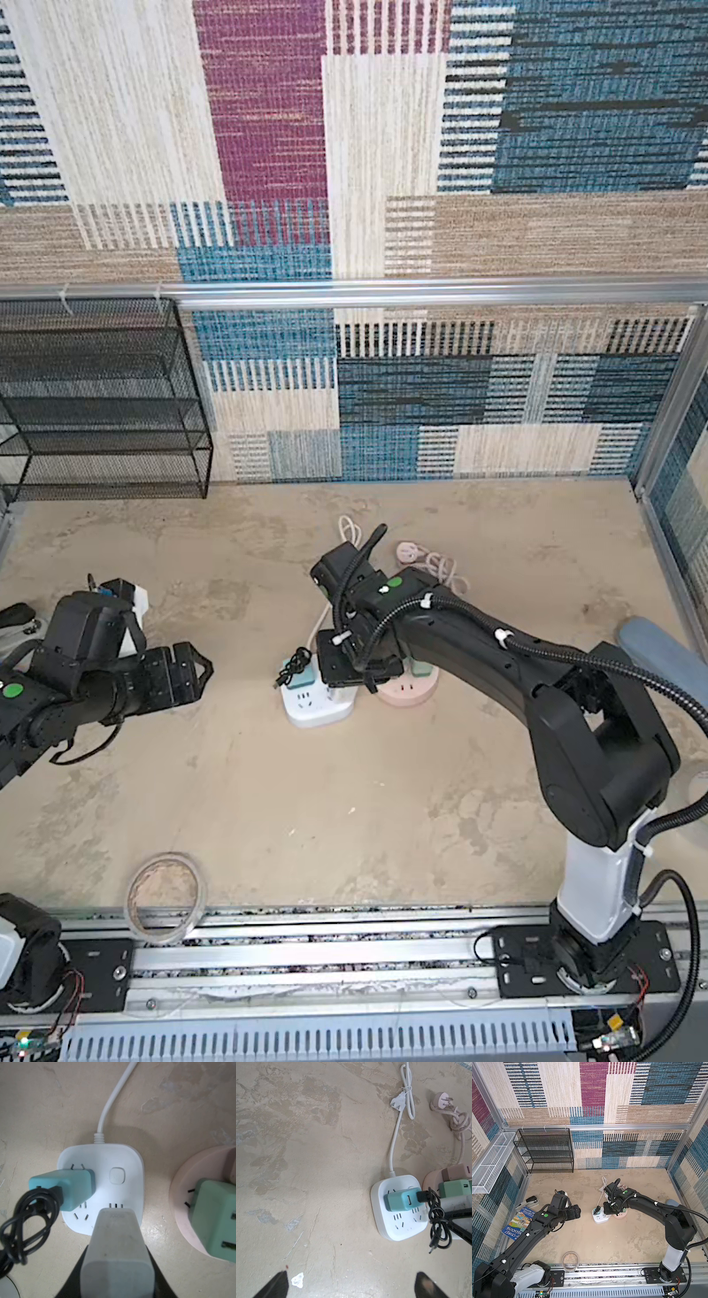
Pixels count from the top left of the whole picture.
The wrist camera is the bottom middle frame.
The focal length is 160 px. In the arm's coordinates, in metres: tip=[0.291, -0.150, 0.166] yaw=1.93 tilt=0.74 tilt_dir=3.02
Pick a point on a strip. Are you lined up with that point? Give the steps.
Strip: pixel (393, 1229)
Going straight down, the gripper lands at: (309, 1227)
Gap right in the picture: about 0.130 m
Gap up in the picture: about -0.007 m
Picture right, in the arm's axes = (cos(yaw), sin(yaw)) = (cos(1.93), sin(1.93)) = (-0.352, 0.936)
Picture up, in the arm's axes = (-sin(yaw), cos(yaw)) = (-0.936, -0.352)
Move = gap right * picture right + gap up * picture up = 0.130 * (-0.352, 0.936) + (-0.007) * (-0.936, -0.352) = (-0.039, 0.124) m
Target = tip + move = (0.291, -0.150) + (-0.039, 0.124) = (0.252, -0.026) m
Distance to move = sqrt((-0.039)^2 + 0.124^2) = 0.130 m
Lined up (within 0.02 m)? 0.130 >= 0.02, so no
